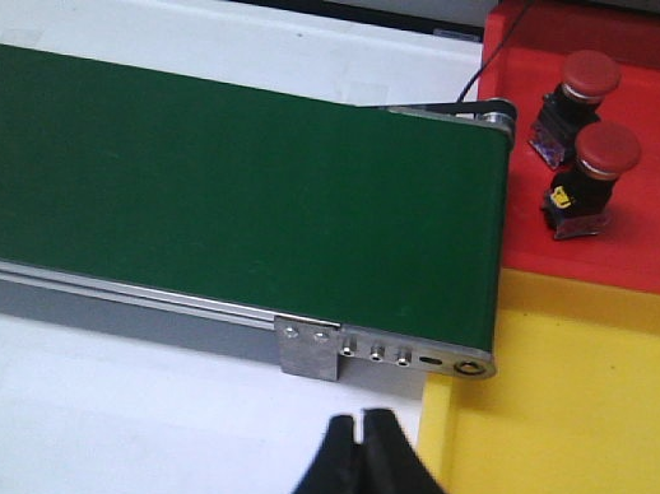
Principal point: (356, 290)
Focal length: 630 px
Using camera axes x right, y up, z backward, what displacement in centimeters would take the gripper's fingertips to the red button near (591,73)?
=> (14.7, 17.1, -28.8)
